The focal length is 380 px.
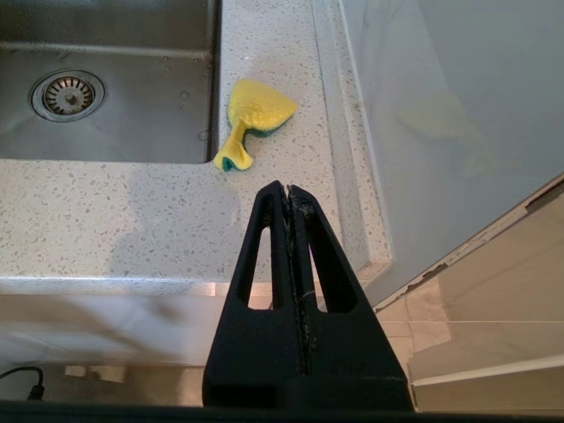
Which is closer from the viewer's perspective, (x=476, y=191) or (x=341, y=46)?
(x=476, y=191)

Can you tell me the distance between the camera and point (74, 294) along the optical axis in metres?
0.284

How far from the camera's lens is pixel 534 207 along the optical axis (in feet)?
0.516

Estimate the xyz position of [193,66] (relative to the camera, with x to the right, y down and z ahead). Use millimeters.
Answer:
(-157, -257, 664)

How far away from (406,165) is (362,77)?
110 millimetres

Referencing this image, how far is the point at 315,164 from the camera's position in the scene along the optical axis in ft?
1.102

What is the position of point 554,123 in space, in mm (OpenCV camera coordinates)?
(97, -32, 144)

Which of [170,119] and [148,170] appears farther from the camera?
[170,119]

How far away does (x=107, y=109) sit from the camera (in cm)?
59.5

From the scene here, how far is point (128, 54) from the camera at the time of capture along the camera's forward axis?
2.139 feet

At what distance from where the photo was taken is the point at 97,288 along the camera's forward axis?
0.279 meters

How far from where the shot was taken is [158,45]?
65.2 cm

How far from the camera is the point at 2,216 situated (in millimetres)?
270

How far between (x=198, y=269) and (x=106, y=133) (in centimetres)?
39.6

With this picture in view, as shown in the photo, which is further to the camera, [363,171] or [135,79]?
[135,79]

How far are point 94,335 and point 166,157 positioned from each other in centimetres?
27.6

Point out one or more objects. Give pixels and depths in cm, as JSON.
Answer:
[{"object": "sponge", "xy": [255, 114], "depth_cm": 32.2}]
